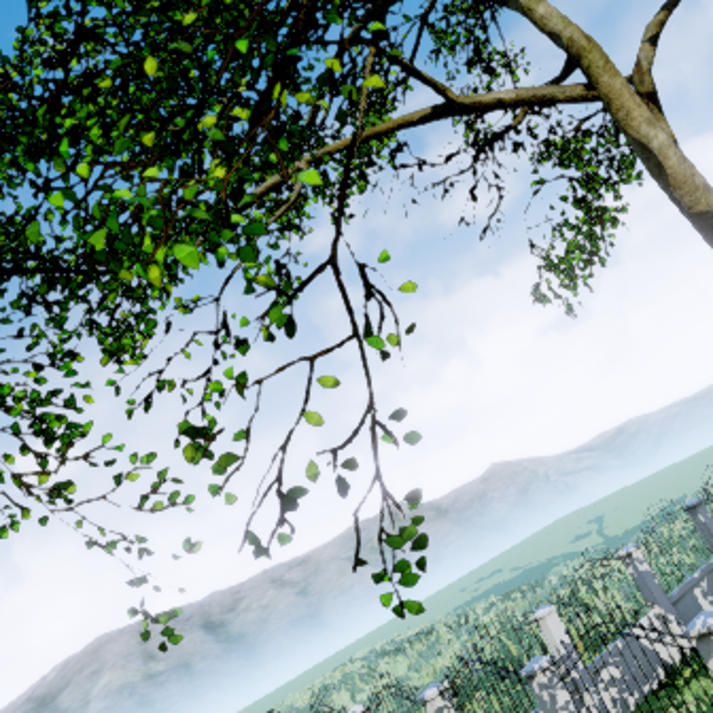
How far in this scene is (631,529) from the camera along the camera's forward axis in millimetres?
43997

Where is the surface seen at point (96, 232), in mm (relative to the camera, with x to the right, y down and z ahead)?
(-1307, -662, 3452)

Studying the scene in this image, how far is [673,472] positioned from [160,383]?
66.2 metres

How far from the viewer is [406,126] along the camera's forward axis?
19.0m

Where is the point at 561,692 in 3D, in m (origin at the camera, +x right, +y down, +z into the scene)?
(3.07, 4.78, 10.87)

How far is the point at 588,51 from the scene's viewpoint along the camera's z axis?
51.9 ft

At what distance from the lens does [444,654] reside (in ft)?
103

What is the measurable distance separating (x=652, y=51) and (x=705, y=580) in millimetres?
13644

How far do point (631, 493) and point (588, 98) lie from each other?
64.0 meters

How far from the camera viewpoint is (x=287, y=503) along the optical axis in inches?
217

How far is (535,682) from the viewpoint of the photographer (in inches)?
431

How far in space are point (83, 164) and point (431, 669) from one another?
30.3 m

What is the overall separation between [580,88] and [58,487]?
47.3ft

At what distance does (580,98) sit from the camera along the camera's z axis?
16.3 m

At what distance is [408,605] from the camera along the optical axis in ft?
18.1

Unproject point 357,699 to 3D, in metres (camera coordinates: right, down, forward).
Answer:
(0.22, 14.92, 33.89)

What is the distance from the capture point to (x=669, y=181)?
14.9 metres
